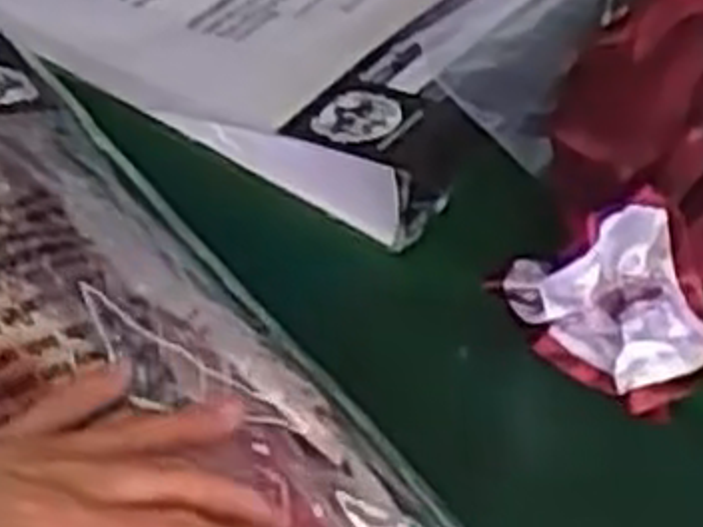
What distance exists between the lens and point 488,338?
728mm

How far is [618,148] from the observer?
2.545 ft

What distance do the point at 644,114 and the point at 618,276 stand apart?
0.12 m

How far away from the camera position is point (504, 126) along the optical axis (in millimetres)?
803

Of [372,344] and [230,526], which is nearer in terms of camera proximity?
[230,526]

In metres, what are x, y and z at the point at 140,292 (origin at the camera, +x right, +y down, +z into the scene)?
(-0.090, 0.012, 0.631)

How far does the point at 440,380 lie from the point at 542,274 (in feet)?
0.24

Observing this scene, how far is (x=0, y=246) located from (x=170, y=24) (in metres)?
0.33

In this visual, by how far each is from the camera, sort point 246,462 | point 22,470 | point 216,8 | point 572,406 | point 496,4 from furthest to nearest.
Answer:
point 216,8
point 496,4
point 572,406
point 246,462
point 22,470

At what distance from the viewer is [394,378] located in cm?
75.0

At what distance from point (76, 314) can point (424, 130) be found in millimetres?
261

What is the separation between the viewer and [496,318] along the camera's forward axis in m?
0.72

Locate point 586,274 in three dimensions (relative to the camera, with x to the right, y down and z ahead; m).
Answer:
(0.107, 0.005, 0.680)

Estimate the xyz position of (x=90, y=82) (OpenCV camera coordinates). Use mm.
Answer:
(-151, -105, 856)

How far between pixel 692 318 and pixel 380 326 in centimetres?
16.1

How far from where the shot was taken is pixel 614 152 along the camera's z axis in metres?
0.78

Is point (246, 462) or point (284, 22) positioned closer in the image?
point (246, 462)

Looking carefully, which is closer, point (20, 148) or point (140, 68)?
point (20, 148)

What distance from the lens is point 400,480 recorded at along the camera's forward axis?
593mm

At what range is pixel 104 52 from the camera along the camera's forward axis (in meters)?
0.88

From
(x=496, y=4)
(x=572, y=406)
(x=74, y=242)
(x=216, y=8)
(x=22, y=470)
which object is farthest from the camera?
(x=216, y=8)

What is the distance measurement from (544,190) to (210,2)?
26.8cm

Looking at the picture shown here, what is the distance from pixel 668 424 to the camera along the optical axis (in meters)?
0.71
